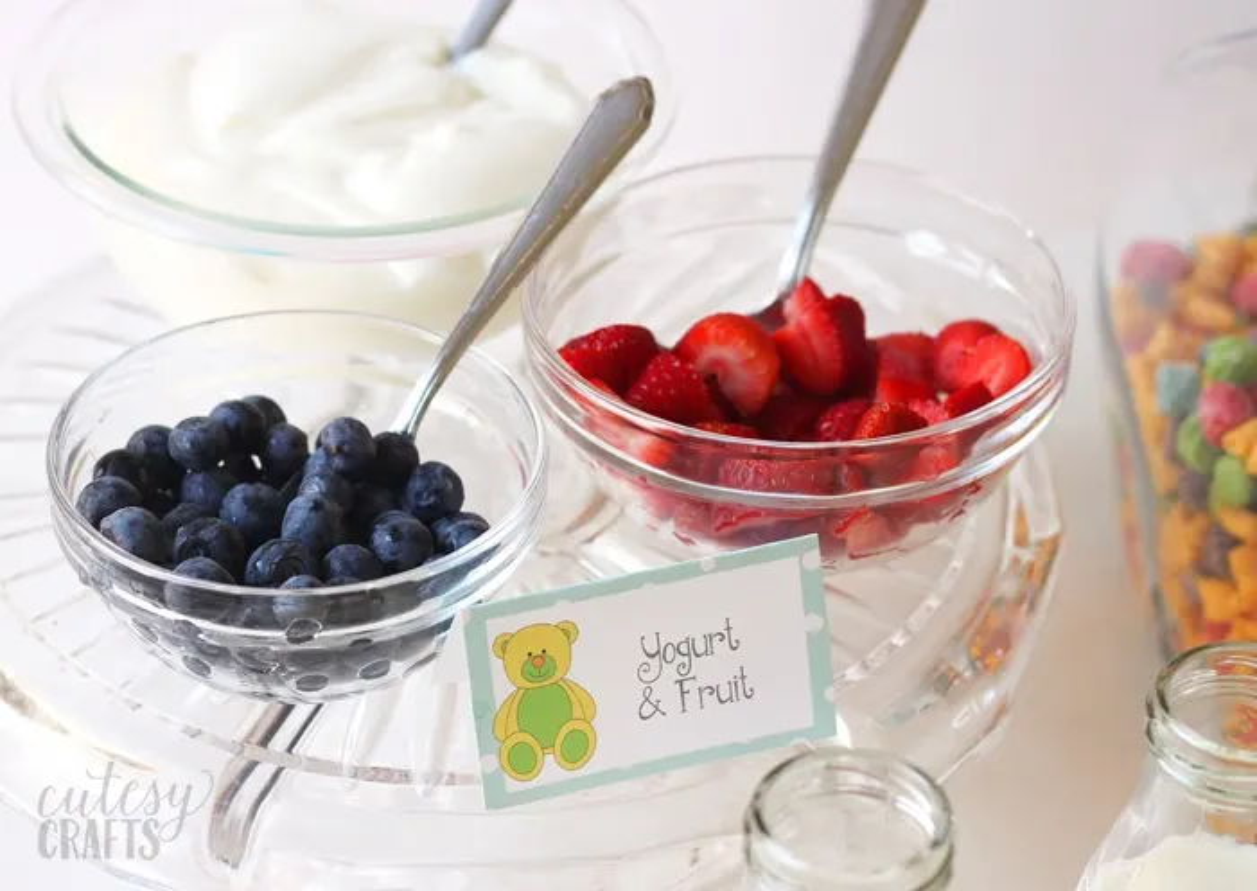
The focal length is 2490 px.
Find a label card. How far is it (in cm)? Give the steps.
Location: (650, 672)
Edge pixels: (474, 719), (826, 626)
Size in pixels = √((826 − 474)² + (719 − 626)²) = 364 px
True size ≈ 8.1 cm
Distance = focal length × true size / size in pixels = 2490 × 8.1 / 364 = 55.4 cm
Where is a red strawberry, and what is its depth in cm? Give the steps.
Location: (819, 340)
Edge pixels: (807, 279), (830, 394)
Size in pixels = √((830 − 807)² + (394 − 279)²) = 117 px
True size ≈ 3.1 cm
Distance = focal length × true size / size in pixels = 2490 × 3.1 / 117 = 66.0 cm
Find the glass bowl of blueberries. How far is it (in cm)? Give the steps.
Location: (295, 500)
Edge pixels: (54, 496), (543, 500)
Size in pixels = √((543 − 54)² + (500 − 496)²) = 489 px
True size ≈ 11.6 cm
Distance = focal length × true size / size in pixels = 2490 × 11.6 / 489 = 59.1 cm
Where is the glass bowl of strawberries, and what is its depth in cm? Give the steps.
Location: (805, 363)
Edge pixels: (530, 347), (1069, 358)
Size in pixels = √((1069 − 530)² + (358 − 347)²) = 539 px
True size ≈ 14.0 cm
Distance = focal length × true size / size in pixels = 2490 × 14.0 / 539 = 64.7 cm
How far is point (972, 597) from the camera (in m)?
0.657
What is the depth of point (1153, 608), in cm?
68.8
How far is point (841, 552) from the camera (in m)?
0.618
